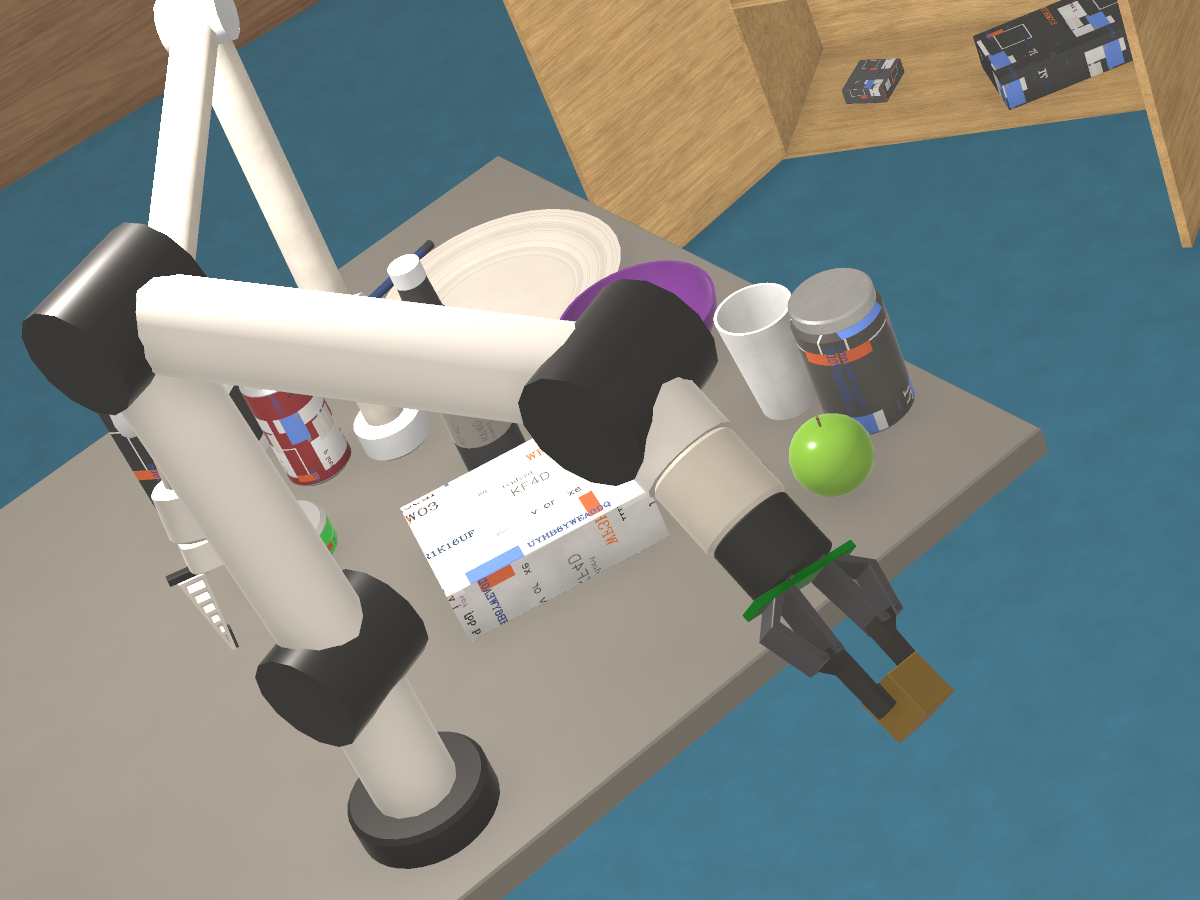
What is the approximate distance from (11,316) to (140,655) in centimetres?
231.1

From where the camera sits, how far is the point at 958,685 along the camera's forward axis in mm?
3092

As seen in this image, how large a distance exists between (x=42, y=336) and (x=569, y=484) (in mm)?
609

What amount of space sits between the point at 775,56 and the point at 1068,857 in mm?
1643

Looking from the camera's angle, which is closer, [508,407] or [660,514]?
[508,407]

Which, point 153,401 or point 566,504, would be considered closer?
point 153,401

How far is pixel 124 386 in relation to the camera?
5.777ft

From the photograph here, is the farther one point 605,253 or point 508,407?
point 605,253

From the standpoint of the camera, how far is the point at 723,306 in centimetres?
229.0

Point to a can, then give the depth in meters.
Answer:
(300,434), 2.445 meters

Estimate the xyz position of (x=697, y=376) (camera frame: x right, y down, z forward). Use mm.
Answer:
(63, -47, 1675)

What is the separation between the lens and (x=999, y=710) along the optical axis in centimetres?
303.9

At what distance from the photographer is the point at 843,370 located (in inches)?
86.86

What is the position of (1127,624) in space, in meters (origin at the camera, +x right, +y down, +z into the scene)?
(0.622, 0.206, 3.072)

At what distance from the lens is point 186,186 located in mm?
2099

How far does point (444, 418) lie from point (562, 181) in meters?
1.95

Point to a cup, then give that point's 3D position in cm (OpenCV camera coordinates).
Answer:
[766, 349], at (14.4, -8.7, 225.5)

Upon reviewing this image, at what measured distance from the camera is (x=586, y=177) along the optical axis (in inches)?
150.67

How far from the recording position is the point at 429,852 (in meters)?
2.03
